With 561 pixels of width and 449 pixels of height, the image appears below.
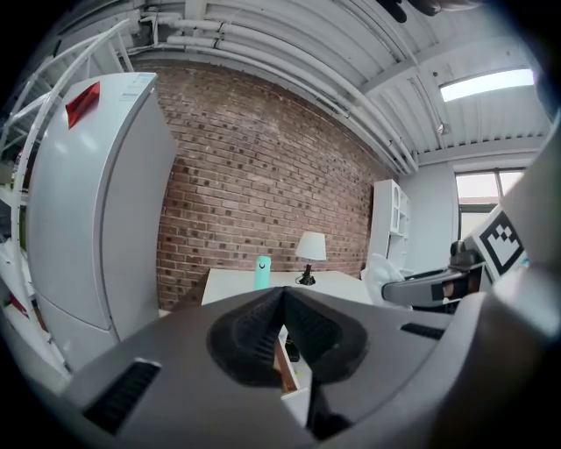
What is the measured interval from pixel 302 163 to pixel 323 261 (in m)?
0.95

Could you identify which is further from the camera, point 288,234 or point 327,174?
point 327,174

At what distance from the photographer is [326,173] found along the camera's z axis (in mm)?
1233

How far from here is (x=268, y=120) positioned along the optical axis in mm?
949

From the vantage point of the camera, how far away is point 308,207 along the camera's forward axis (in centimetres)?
114.4

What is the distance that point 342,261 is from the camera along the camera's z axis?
1381 mm

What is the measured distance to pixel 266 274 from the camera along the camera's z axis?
1.723ft

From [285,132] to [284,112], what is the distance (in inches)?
9.19

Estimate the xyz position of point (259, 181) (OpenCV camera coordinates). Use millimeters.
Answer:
(-167, -312, 946)

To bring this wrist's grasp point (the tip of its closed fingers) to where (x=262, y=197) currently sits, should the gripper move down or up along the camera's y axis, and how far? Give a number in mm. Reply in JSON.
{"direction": "up", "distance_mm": 248}

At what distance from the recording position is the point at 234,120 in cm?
83.1

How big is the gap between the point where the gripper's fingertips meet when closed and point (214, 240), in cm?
85.3

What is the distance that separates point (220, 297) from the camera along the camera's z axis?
511 millimetres

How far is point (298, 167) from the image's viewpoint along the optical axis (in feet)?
3.57

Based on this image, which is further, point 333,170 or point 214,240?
point 333,170

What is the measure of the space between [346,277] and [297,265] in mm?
487

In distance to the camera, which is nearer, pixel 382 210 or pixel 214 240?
pixel 214 240

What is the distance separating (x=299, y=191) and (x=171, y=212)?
0.96 m

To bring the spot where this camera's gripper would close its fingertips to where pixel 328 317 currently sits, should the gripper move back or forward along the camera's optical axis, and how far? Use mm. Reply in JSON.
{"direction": "back", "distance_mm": 47}

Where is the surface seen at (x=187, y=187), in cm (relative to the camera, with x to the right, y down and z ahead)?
(-61.1, -23.9, 73.5)

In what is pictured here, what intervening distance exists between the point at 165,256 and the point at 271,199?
0.84 m

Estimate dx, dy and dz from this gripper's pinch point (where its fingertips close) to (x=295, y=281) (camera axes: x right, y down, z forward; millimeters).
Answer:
(91, 350, 762)

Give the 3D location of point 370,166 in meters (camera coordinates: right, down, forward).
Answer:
(1.287, -0.840, 1.621)

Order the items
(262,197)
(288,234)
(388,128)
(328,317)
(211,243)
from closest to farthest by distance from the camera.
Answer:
1. (328,317)
2. (211,243)
3. (262,197)
4. (288,234)
5. (388,128)

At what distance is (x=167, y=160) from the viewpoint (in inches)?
22.10

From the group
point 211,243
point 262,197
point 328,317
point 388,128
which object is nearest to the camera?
point 328,317

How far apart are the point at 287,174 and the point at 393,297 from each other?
1.05 metres
